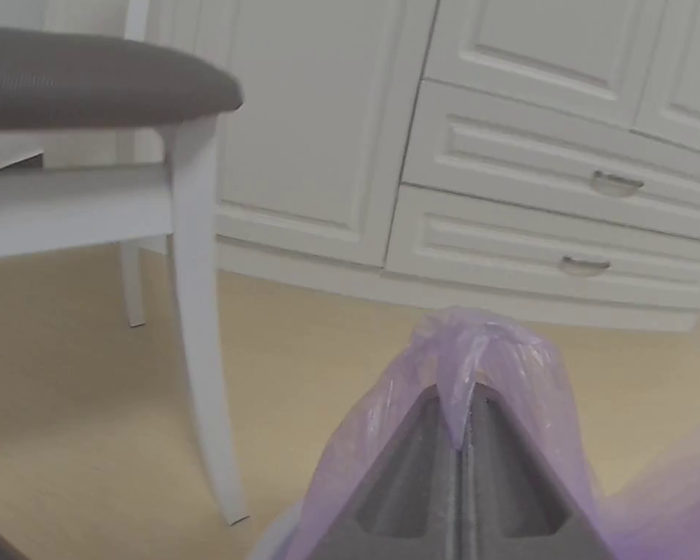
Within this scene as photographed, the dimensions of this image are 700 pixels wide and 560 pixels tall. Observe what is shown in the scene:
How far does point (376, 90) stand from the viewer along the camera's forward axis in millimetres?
572

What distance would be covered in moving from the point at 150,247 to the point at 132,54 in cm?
75.4

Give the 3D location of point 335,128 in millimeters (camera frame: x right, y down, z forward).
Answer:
(-31, -251, 617)

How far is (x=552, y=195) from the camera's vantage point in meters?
0.60

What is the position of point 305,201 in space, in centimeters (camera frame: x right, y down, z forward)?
(-8.3, -13.9, 69.8)

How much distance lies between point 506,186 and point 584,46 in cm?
28.4

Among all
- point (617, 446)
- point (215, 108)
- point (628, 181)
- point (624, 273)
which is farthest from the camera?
point (624, 273)

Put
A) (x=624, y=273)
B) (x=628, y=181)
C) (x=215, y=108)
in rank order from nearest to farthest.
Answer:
(x=215, y=108) → (x=628, y=181) → (x=624, y=273)

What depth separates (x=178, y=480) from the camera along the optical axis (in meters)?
0.44

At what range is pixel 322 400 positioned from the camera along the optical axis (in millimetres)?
574

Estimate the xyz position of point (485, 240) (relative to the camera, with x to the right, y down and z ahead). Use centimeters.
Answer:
(25.0, -7.0, 68.0)

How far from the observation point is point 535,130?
0.55 m

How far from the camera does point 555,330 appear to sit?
747 millimetres

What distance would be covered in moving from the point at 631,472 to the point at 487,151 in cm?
56.2

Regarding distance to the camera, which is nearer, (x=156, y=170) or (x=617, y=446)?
(x=156, y=170)

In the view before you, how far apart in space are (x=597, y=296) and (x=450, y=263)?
1.108 ft

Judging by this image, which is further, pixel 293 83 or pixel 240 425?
pixel 293 83

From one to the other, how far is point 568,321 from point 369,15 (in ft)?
2.41

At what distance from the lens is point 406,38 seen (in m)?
0.52

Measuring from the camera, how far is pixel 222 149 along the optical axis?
671 millimetres

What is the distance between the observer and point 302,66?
1.879 feet

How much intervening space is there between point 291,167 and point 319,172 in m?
0.05
